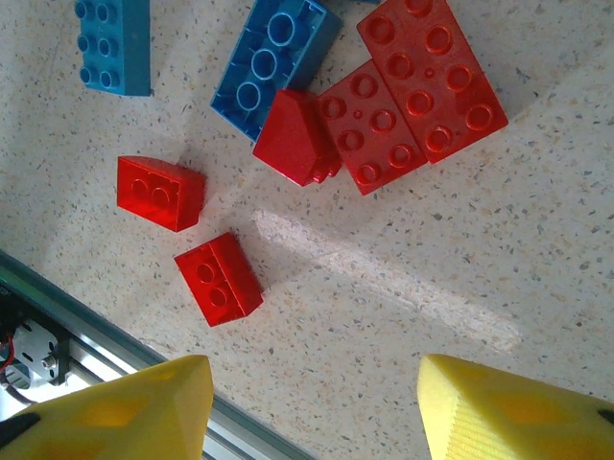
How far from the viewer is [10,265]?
350 mm

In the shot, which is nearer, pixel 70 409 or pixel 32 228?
pixel 70 409

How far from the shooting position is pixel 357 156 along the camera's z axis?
0.538ft

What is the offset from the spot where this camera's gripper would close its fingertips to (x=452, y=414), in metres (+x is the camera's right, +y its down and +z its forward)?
(0.027, 0.001, -0.020)

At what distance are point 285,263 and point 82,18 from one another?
17.1 centimetres

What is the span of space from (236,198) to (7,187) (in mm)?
232

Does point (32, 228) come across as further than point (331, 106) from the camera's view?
Yes

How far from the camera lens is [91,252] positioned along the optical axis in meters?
0.292

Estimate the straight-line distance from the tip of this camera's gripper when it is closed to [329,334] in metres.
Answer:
0.132

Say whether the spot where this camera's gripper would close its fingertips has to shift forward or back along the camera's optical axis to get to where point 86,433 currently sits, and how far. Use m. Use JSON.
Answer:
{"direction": "back", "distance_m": 0.035}

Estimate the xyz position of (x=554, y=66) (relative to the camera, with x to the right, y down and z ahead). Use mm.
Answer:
(94, -64, 141)

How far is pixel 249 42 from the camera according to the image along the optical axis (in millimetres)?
166

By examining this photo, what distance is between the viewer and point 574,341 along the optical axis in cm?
16.7

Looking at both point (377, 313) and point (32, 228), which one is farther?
point (32, 228)

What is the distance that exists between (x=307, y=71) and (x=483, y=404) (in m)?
0.149

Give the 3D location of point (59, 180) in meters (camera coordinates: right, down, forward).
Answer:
(-0.189, -0.040, 0.282)

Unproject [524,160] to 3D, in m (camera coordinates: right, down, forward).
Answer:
(0.090, -0.031, 0.155)

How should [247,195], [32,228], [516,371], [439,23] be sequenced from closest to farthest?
1. [439,23]
2. [516,371]
3. [247,195]
4. [32,228]

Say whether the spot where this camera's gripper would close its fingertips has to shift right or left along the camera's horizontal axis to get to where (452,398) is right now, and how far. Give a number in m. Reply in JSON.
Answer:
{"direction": "right", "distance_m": 0.027}

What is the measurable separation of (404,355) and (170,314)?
16.9 centimetres

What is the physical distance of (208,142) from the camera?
0.216 meters

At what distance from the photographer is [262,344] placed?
24.6 centimetres

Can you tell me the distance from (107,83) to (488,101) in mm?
194

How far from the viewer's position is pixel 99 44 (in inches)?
7.80

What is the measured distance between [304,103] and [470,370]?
122mm

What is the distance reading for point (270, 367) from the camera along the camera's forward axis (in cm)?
24.9

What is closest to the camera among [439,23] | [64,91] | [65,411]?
[65,411]
